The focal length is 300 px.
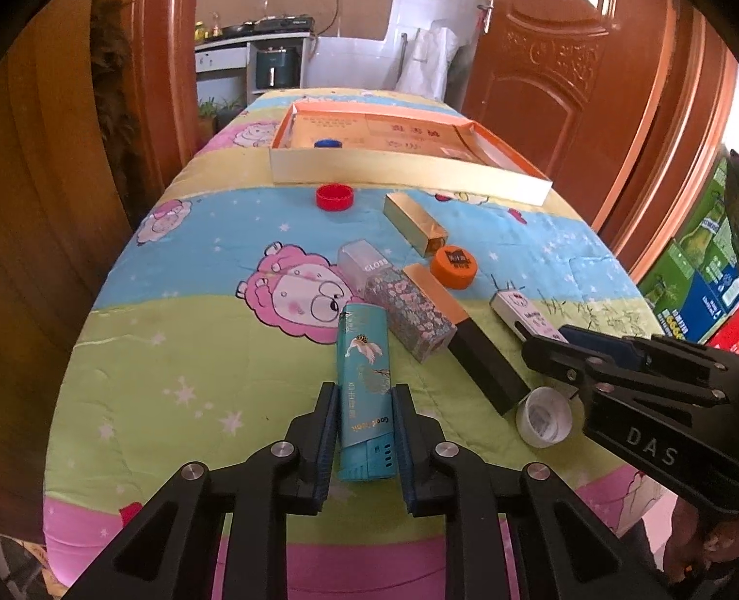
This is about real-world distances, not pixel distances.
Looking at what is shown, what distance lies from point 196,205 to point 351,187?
13.9 centimetres

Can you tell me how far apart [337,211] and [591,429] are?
212 millimetres

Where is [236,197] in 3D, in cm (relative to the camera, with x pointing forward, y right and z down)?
(22.9, -11.4, -9.0)

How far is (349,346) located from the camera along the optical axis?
12.6 centimetres

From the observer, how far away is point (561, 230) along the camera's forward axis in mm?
271

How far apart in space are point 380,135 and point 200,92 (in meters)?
1.978

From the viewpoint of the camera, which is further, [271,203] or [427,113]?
[427,113]

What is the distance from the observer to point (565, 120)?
563 millimetres

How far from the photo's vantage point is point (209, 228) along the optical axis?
0.197 m

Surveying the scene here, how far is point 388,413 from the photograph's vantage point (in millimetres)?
110

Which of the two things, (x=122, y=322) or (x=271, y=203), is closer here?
(x=122, y=322)

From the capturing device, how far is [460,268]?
18.1 cm

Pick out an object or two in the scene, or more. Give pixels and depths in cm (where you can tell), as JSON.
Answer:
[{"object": "orange-rimmed tray", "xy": [407, 175], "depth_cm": 26.1}, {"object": "floral clear box", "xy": [402, 302]}, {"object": "red cap", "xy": [335, 197], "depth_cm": 23.3}, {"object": "orange cap", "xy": [455, 266], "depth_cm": 18.1}, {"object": "white cap", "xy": [541, 417], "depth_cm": 12.9}, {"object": "blue cap", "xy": [328, 144]}]

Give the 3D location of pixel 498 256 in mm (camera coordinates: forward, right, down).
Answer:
(215, 100, -34)

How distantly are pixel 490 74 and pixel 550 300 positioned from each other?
1.098 m

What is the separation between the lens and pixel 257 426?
0.374ft

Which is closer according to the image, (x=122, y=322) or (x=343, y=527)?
(x=343, y=527)

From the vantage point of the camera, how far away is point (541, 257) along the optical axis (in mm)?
226
